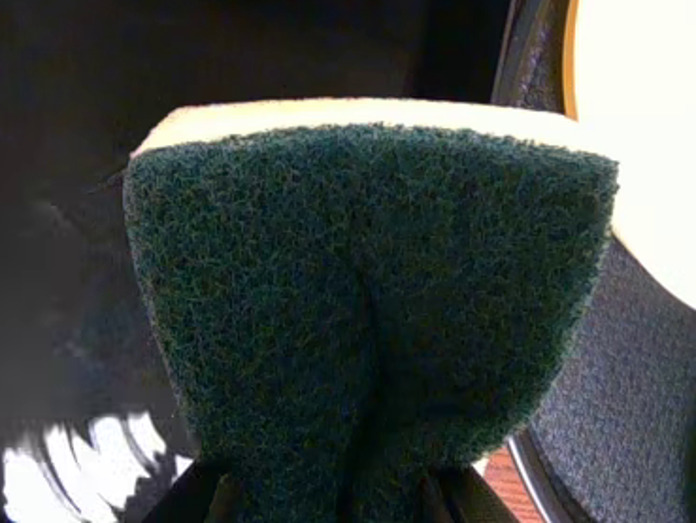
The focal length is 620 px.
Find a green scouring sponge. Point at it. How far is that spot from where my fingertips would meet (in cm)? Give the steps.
Where the fingertips would meet: at (320, 462), depth ≈ 9.5 cm
Green scouring sponge: at (370, 233), depth ≈ 7.3 cm
Ahead = object depth − fingertip depth = 7.3 − 9.5 = -2.2 cm
Right of the fingertips ≈ 0.6 cm
Down from the fingertips ≈ -3.5 cm
Straight-line distance = √(ahead² + right² + down²) = √((-2.2)² + 0.6² + (-3.5)²) = 4.2 cm
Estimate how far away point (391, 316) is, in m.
0.078
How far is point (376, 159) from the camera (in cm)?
6.9
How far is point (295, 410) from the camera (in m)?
0.081
